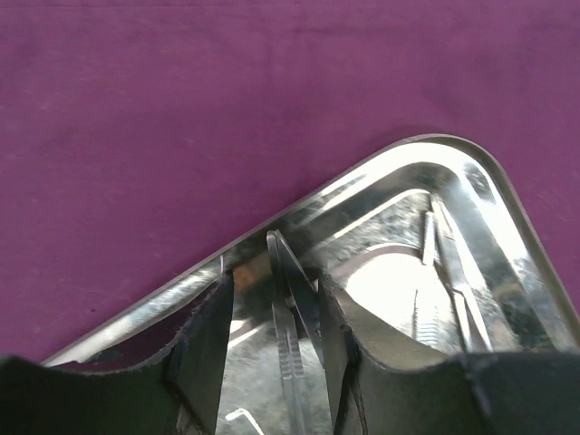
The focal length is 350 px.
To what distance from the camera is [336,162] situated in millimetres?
143

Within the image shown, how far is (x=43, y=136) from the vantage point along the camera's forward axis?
141 mm

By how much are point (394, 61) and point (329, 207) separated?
62mm

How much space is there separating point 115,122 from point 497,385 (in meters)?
0.151

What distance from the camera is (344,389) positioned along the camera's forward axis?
77mm

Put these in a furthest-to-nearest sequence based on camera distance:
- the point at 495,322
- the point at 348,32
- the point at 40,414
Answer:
1. the point at 495,322
2. the point at 348,32
3. the point at 40,414

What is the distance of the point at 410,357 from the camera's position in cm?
6.7

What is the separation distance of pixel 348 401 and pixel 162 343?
0.043 meters

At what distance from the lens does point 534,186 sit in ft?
0.478

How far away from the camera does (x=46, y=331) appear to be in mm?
158

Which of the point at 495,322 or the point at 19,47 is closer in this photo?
the point at 19,47

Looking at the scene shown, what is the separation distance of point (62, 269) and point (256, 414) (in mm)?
110

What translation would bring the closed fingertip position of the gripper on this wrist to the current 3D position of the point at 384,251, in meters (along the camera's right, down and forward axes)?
(0.046, -0.011, 0.002)

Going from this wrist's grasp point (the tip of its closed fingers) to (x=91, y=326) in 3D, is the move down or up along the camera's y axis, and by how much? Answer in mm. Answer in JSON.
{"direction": "down", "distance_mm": 24}

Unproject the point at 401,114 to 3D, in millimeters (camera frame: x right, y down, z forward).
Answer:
(42, -42, 139)

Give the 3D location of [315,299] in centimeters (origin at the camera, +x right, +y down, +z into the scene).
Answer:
(0.9, 3.4, 15.2)

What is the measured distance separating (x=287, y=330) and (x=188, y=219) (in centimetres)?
6.5

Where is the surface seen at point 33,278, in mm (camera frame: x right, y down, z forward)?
(-116, 26, 153)

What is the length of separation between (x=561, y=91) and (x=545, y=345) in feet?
0.360

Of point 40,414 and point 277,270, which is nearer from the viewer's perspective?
point 40,414

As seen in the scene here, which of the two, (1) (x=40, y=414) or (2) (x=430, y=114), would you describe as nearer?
(1) (x=40, y=414)

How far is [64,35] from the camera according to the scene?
0.134 metres

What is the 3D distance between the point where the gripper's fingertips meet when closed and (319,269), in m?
0.019

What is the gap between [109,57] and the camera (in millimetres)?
135

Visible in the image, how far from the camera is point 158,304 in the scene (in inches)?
6.11

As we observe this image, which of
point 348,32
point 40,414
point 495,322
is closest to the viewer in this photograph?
point 40,414

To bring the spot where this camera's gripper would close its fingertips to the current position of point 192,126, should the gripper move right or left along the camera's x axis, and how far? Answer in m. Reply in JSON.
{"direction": "left", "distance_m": 0.033}
